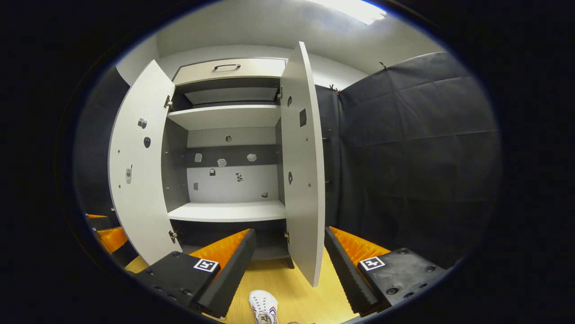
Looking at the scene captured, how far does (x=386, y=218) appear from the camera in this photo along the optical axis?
2.300 feet

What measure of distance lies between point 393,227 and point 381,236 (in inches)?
5.25

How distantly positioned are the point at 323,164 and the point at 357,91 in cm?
109.3

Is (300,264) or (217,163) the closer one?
(300,264)

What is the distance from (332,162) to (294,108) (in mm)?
812

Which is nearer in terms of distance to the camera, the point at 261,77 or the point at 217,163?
the point at 261,77

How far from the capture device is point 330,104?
3.717 feet

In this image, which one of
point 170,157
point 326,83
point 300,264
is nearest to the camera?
point 300,264

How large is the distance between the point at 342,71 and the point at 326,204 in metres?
1.820

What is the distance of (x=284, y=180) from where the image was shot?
1.543 feet

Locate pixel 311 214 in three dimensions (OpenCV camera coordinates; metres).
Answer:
(0.045, 0.108, 0.264)

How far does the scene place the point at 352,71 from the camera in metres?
1.448

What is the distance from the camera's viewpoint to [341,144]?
1112 mm

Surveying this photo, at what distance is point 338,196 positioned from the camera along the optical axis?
3.569ft

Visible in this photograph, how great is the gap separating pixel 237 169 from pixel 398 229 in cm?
104.1

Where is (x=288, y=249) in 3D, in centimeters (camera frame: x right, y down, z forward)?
(0.1, 36.9, 47.0)

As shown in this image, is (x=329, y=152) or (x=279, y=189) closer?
(x=279, y=189)

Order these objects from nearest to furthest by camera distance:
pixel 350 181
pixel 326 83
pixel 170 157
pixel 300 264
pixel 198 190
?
pixel 300 264 < pixel 170 157 < pixel 198 190 < pixel 350 181 < pixel 326 83

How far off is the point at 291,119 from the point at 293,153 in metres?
0.106

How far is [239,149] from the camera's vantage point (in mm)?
708

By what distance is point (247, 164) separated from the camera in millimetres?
715

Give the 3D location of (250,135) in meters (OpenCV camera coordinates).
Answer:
(-0.197, -0.184, 0.726)

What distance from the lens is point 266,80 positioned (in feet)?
1.726
